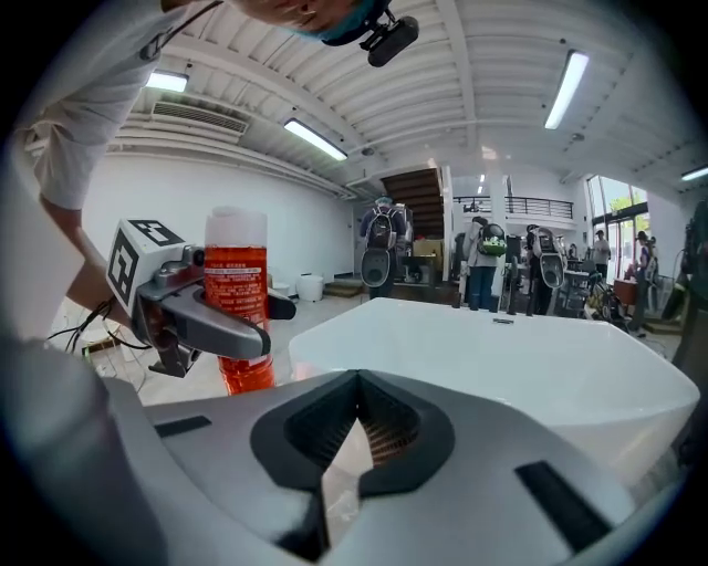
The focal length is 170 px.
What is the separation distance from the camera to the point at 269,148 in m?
2.435

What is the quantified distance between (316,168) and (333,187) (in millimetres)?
719

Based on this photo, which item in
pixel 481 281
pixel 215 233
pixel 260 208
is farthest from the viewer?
pixel 260 208

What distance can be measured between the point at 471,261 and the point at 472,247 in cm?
19.5

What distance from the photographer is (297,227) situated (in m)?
3.486

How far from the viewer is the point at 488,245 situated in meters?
1.694

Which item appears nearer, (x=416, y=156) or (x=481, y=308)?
(x=481, y=308)

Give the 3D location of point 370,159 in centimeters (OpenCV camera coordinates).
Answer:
(30.9, -279.3, 319.7)

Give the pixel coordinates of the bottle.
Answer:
[237, 310]

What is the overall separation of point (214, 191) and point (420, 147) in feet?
12.672

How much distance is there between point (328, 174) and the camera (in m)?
3.610

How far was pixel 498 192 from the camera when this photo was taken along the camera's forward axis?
2049 millimetres

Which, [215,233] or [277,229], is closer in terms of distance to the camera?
[215,233]

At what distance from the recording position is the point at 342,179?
3.743m

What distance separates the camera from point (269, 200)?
9.451 ft

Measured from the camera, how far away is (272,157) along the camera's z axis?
256.0 cm

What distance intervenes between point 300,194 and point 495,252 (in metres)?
3.821

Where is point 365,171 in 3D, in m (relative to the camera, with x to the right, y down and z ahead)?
(0.227, -2.712, 3.544)
